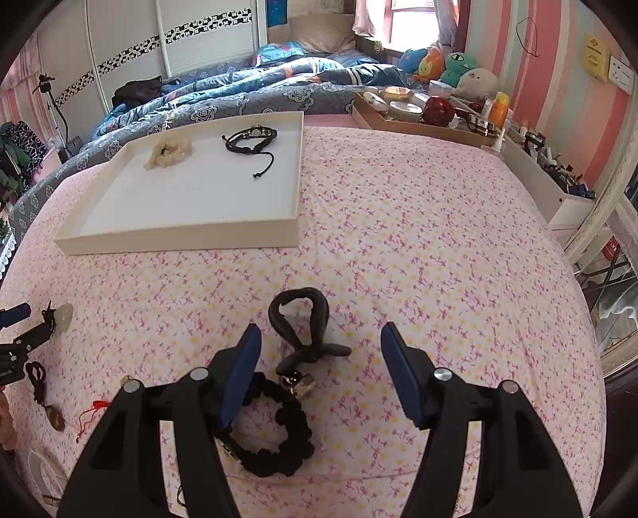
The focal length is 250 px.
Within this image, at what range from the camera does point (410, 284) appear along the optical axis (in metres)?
0.187

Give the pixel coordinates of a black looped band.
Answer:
[302, 323]

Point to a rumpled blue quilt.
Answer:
(239, 91)

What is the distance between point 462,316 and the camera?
168 millimetres

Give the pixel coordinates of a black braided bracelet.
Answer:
(279,438)

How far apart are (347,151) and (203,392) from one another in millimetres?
312

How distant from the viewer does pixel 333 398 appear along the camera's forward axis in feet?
0.452

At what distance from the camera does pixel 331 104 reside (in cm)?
58.3

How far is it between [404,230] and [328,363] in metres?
0.139

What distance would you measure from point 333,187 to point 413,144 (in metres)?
0.174

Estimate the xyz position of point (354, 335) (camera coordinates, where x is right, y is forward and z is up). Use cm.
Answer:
(2.4, 16.3, -5.1)

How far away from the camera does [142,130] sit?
0.528 m

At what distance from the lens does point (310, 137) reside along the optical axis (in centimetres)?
32.6

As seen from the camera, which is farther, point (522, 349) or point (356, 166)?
point (356, 166)

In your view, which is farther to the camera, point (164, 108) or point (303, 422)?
point (164, 108)

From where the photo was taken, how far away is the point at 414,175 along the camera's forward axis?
277mm

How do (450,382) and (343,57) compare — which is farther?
(343,57)

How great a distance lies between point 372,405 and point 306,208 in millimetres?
181

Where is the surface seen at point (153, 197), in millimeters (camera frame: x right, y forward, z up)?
(-211, 252, 82)

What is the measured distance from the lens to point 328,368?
0.490 feet

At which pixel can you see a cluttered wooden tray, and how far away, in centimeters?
(423, 120), 42.4 centimeters
